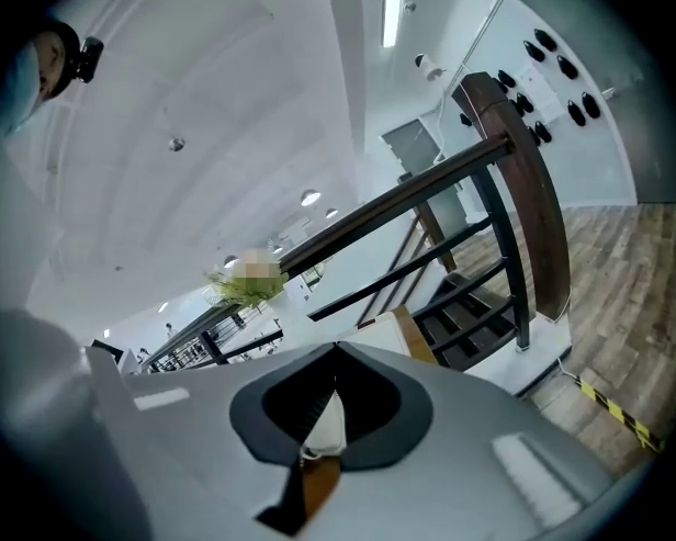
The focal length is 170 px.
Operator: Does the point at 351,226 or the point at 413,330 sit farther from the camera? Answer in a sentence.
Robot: Of the pair the point at 351,226 and the point at 413,330, the one farther out is the point at 351,226.
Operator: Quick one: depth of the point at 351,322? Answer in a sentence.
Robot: The z-distance from the camera to the point at 351,322 is 2.143 m.
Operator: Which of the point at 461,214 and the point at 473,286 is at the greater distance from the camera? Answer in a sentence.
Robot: Of the point at 461,214 and the point at 473,286, the one with the larger depth is the point at 461,214.
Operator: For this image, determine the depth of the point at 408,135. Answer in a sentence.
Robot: Seen from the camera, the point at 408,135 lies at a depth of 2.682 m.
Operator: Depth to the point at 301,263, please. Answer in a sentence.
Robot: Seen from the camera, the point at 301,263 lies at a depth of 0.620 m.
